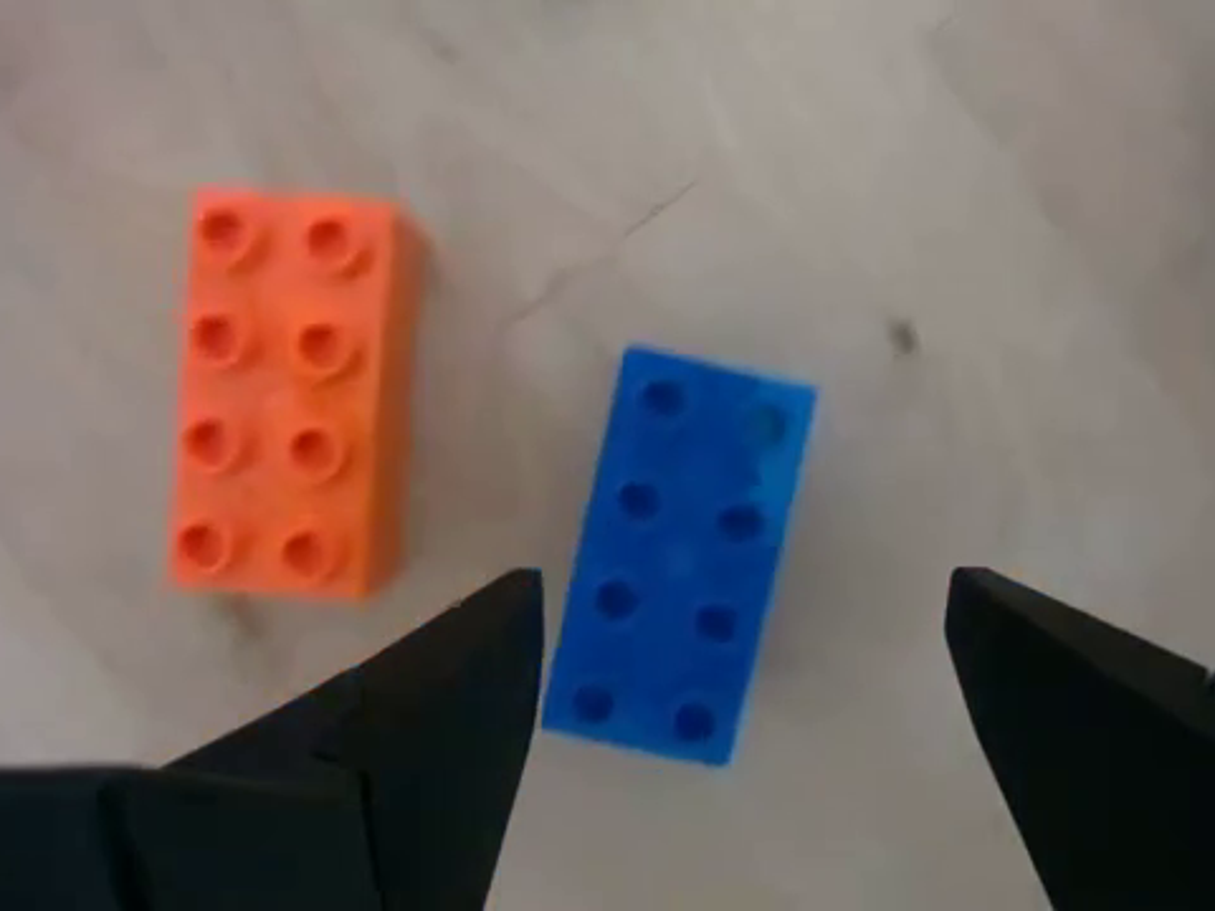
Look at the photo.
> Sorting the blue block at (684, 550) and the orange block at (289, 393) by pixel row counted from the top, largest first, which ends up first in the list: the orange block at (289, 393) or the blue block at (684, 550)?
(A) the blue block
(B) the orange block
(A)
> Suppose the orange block at (289, 393) leans over sideways onto the blue block at (684, 550). Which side of the orange block at (289, 393) should be propped, left or right, camera's view?
(A) left
(B) right
(B)
> If you crop this photo a little at a time from the top edge, which of the blue block at (684, 550) or the orange block at (289, 393) gets cut off first?
(A) the blue block
(B) the orange block
(B)
